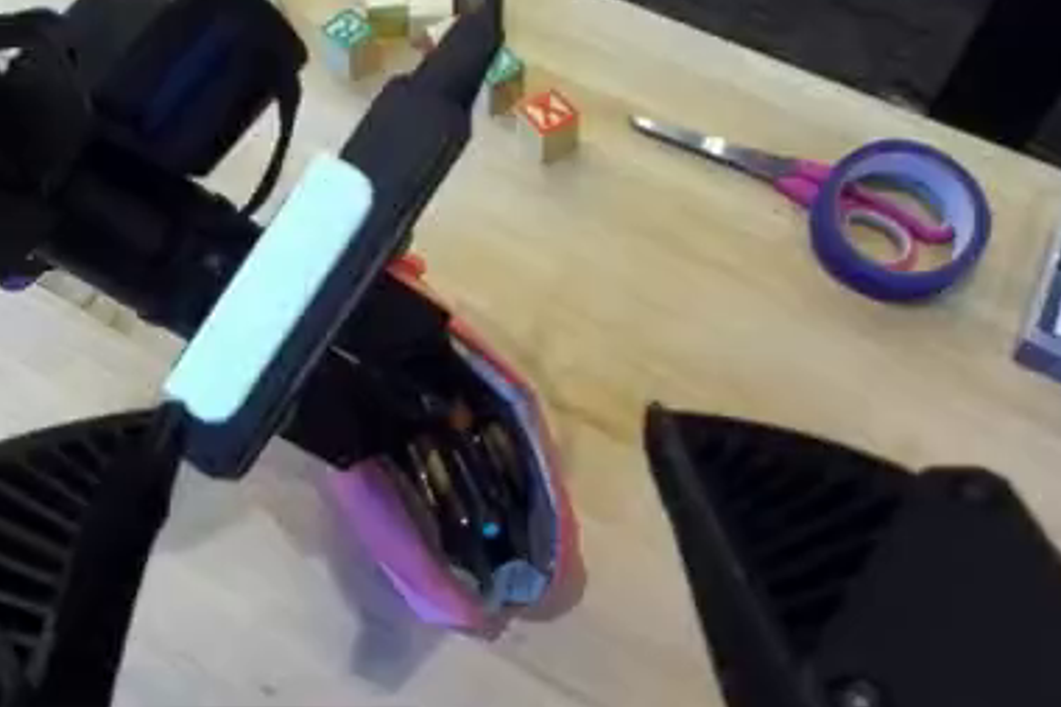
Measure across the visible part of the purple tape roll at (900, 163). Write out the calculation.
True span ≈ 10.2 cm
Edge pixels: (864, 294), (936, 149)
Span in pixels = √((936 - 864)² + (294 - 149)²) = 162 px
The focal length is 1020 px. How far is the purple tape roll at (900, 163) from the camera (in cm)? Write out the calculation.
Distance from the camera = focal length × true span / span in pixels = 1020 × 10.2 / 162 = 64.2 cm
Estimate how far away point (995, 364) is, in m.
0.587
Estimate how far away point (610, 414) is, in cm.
58.2
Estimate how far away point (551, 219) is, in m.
0.650
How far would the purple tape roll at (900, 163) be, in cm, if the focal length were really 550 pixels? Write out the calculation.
Distance from the camera = focal length × true span / span in pixels = 550 × 10.2 / 162 = 34.6 cm
